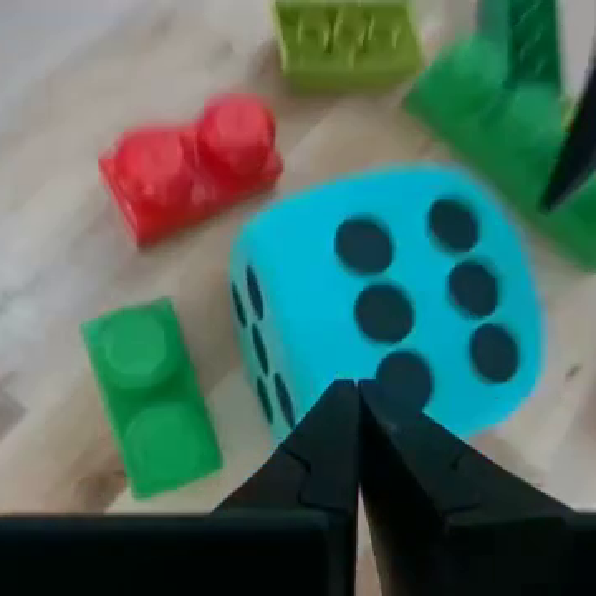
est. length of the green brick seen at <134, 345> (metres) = 0.058
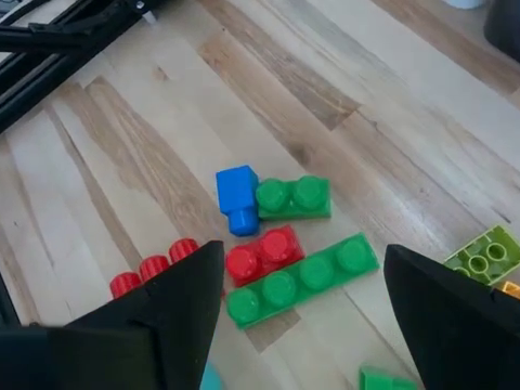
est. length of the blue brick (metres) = 0.060
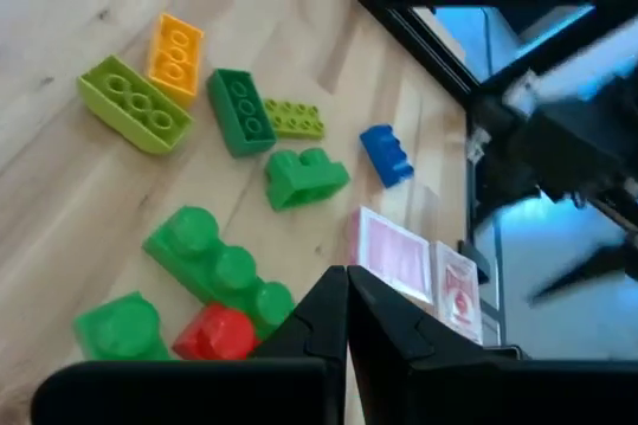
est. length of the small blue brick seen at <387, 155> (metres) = 0.063
